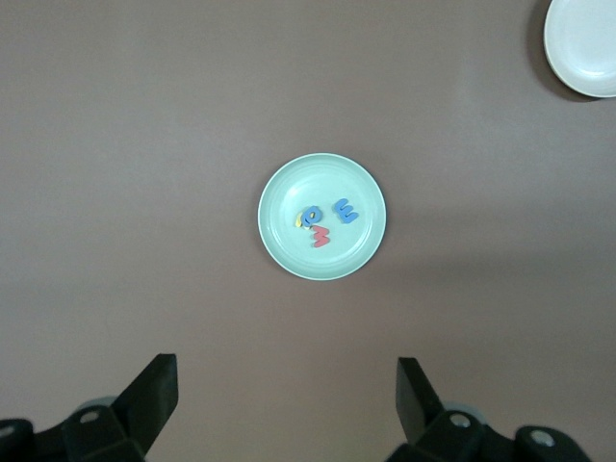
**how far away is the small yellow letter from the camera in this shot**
Around 23.6 inches

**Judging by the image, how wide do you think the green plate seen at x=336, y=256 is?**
Around 7.9 inches

